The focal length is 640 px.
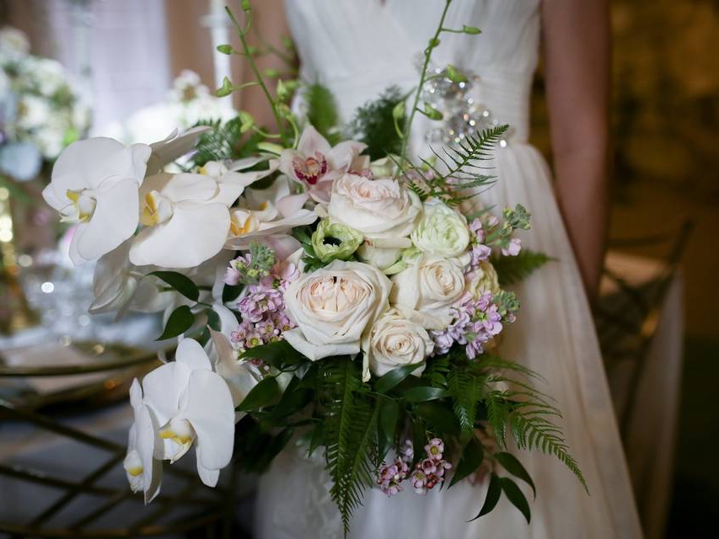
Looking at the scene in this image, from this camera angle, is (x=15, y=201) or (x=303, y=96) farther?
(x=15, y=201)

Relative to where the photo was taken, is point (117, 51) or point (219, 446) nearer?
point (219, 446)

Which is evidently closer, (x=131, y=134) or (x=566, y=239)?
(x=566, y=239)

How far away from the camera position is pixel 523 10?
3.60 feet

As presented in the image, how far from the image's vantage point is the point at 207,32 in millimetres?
3789

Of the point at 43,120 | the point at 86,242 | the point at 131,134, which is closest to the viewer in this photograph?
the point at 86,242

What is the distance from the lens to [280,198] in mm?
796

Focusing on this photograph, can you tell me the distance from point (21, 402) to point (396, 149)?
0.90 metres

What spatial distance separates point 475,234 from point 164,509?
104 cm

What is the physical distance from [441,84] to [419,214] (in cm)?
37

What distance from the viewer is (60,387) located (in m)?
1.29

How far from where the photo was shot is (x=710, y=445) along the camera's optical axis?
3.07 meters

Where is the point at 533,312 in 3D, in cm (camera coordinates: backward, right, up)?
(-108, 29, -7)

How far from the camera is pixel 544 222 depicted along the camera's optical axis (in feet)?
3.72

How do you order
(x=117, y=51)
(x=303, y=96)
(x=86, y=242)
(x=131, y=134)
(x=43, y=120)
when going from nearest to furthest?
(x=86, y=242) → (x=303, y=96) → (x=43, y=120) → (x=131, y=134) → (x=117, y=51)

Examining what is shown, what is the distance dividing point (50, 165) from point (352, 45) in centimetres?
129

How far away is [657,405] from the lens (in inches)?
83.8

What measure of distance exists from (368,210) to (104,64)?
10.9 feet

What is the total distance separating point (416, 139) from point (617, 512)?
750 mm

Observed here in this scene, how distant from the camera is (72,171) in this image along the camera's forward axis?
2.29 feet

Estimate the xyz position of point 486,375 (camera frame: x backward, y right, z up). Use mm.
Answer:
(-724, 144, -120)

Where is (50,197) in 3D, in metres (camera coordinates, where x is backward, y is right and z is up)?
(-0.71, -0.34, 0.08)

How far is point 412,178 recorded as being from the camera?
2.65 ft
